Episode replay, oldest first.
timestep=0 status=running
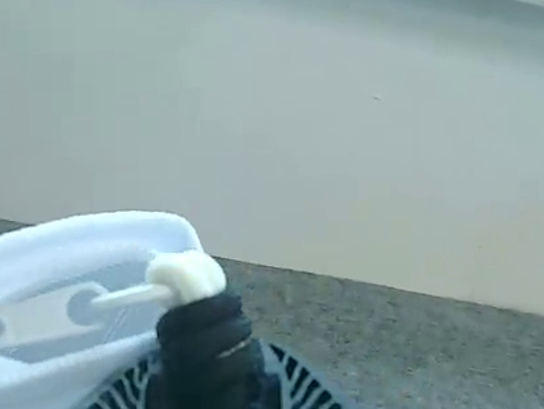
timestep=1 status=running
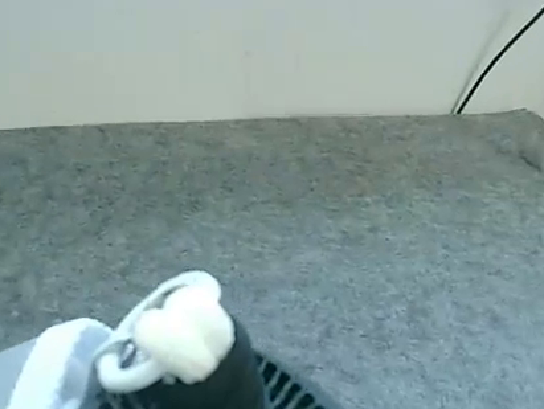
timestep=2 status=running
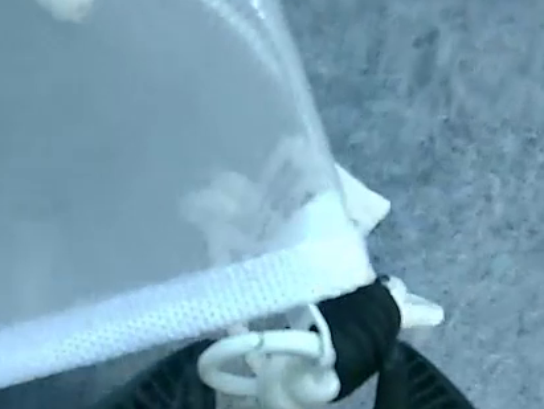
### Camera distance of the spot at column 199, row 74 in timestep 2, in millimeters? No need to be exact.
165mm.

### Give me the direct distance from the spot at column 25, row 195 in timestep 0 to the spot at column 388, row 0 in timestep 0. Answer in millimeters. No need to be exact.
304mm.

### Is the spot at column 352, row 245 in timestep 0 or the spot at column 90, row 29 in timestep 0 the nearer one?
The spot at column 90, row 29 in timestep 0.

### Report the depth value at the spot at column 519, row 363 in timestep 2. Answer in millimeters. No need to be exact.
191mm.

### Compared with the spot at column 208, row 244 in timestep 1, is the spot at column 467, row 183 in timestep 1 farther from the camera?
Yes.

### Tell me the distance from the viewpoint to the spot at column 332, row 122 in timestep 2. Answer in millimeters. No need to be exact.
177mm.

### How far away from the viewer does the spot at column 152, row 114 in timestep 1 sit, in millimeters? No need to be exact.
492mm.

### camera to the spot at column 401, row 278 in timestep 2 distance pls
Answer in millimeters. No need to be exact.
185mm.

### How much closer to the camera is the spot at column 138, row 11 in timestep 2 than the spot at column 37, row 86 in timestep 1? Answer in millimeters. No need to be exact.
278mm.

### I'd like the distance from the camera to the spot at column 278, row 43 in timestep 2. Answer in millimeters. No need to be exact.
167mm.

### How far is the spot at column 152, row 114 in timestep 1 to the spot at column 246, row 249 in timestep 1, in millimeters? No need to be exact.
161mm.

